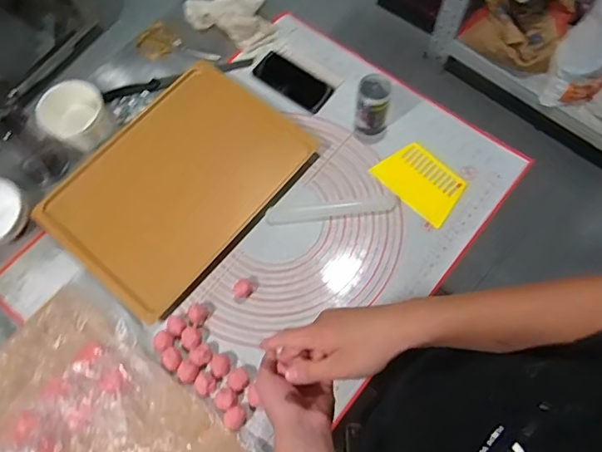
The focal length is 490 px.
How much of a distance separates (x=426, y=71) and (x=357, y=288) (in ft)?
4.962

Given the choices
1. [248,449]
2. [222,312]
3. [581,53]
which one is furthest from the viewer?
[581,53]

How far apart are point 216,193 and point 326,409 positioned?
0.484 metres

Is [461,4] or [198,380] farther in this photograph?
[461,4]

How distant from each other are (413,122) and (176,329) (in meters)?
0.575

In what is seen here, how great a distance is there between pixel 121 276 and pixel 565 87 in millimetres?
1499

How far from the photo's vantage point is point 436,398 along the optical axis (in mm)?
431

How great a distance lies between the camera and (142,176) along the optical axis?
0.905 m

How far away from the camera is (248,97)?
919mm

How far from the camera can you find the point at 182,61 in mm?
1037

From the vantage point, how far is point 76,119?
0.912 meters

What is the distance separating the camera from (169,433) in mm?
707

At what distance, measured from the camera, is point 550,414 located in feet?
1.004

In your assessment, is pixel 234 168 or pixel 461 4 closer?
pixel 234 168

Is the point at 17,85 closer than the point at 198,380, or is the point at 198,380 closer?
the point at 198,380

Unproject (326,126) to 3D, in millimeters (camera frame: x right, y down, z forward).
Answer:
(49, -191, 939)

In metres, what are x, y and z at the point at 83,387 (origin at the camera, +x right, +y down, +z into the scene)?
(-0.323, 0.240, 0.726)

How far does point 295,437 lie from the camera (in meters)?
0.502

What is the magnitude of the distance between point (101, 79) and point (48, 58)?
0.228 metres

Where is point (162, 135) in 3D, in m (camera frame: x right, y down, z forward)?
(-0.263, -0.173, 0.930)

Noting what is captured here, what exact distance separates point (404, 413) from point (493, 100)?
1647 millimetres

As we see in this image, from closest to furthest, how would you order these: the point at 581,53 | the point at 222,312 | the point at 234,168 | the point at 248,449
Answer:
the point at 248,449, the point at 222,312, the point at 234,168, the point at 581,53

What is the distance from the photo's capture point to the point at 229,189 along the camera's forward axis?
2.958ft
